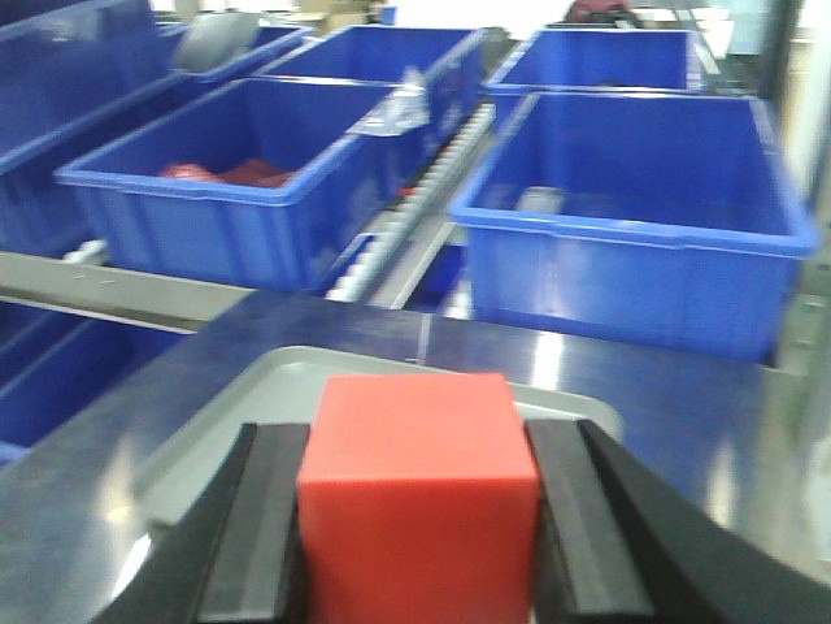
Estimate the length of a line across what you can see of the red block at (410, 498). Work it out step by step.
Physical size: about 3.5 cm
Opposite edges: (297, 498), (540, 498)
Size in pixels = 540 - 297 = 243 px
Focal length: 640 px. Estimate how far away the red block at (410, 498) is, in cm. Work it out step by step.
Distance = focal length * physical size / size in pixels = 640 * 3.5 / 243 = 9.2 cm
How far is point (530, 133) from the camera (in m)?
1.03
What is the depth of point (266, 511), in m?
0.09
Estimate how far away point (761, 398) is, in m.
0.61
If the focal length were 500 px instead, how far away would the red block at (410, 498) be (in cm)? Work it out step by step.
Distance = focal length * physical size / size in pixels = 500 * 3.5 / 243 = 7.2 cm
